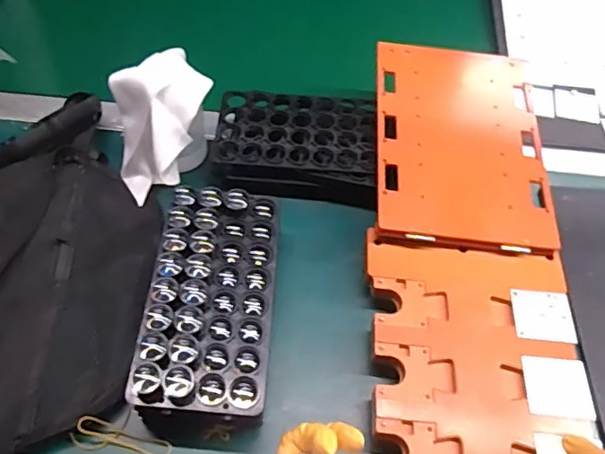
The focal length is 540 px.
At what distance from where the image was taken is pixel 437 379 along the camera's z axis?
433 millimetres

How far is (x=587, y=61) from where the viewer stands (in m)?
0.688

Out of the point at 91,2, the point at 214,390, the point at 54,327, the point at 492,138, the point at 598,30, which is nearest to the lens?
the point at 214,390

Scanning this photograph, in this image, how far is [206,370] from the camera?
0.399 meters

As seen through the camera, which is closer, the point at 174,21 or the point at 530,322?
the point at 530,322

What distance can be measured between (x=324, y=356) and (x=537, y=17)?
549 mm

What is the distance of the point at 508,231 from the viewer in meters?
0.494

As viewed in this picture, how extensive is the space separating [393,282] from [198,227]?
17.6 cm

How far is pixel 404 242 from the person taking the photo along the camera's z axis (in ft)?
1.623

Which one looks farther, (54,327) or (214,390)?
(54,327)

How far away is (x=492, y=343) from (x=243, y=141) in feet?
0.957

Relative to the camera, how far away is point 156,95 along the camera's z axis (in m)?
0.483

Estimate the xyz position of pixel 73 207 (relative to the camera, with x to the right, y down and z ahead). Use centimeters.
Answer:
(-22.1, -1.9, 50.6)

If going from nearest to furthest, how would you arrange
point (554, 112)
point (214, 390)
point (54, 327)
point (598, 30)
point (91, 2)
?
point (214, 390) → point (54, 327) → point (554, 112) → point (598, 30) → point (91, 2)

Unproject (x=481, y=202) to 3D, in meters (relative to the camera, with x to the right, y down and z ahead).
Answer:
(0.162, -0.022, 0.506)

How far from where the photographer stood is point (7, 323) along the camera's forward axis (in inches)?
17.25

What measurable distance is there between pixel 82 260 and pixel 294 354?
212mm

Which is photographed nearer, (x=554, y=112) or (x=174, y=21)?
(x=554, y=112)

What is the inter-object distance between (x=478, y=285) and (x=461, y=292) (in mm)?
17

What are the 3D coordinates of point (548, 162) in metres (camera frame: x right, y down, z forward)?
(0.264, -0.069, 0.606)

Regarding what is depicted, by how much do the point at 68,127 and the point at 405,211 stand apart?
354 millimetres

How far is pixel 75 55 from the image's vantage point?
984 millimetres

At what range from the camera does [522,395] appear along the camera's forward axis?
0.430m
